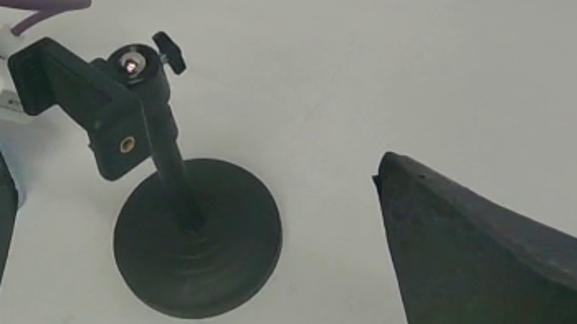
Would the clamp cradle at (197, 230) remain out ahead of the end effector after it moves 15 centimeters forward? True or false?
False.
